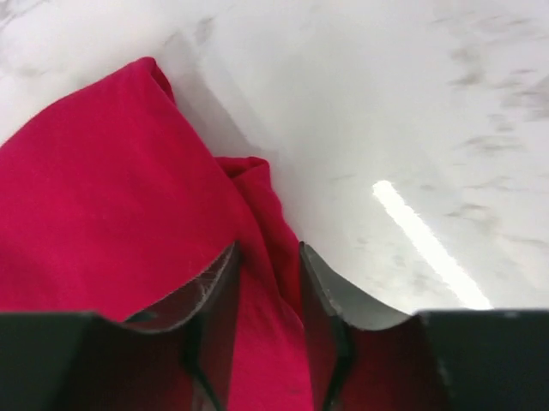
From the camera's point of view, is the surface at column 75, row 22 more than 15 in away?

No.

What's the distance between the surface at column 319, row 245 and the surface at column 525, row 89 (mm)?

Approximately 111 mm.

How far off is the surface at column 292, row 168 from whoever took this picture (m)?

Approximately 0.163 m.

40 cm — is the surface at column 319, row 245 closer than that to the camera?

Yes.

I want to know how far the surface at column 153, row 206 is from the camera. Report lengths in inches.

Approximately 6.2 in.

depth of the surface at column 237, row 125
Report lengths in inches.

Approximately 6.5 in.

